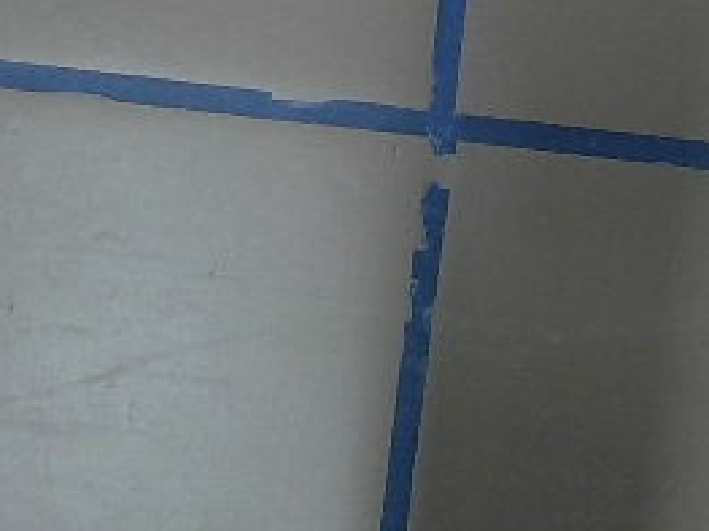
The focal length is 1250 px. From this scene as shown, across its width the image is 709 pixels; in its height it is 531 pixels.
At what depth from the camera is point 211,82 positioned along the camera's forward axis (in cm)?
45.5

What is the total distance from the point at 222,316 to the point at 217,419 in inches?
1.55

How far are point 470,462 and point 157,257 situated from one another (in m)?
0.141

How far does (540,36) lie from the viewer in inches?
17.74

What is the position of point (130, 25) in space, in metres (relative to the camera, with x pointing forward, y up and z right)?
(0.452, 0.088, -0.082)

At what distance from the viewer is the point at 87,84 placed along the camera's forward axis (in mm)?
456

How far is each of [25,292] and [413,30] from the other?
174 mm

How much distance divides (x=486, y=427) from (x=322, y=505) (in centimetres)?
6.9

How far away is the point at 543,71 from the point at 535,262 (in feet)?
0.232

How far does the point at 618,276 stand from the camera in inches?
18.29

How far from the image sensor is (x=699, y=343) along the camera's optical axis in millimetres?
468

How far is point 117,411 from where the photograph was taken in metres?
0.476

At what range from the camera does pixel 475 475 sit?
1.568 feet

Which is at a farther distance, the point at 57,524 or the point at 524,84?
the point at 57,524

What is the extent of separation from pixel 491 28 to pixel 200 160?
11.7cm

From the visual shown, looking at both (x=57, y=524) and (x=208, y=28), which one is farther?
(x=57, y=524)

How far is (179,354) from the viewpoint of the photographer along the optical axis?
0.472 metres

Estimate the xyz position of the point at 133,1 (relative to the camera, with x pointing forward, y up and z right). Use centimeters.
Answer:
(45.1, 9.6, -8.1)

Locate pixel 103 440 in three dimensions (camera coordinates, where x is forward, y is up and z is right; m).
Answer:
(0.478, -0.066, -0.095)

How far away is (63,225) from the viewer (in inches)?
18.30
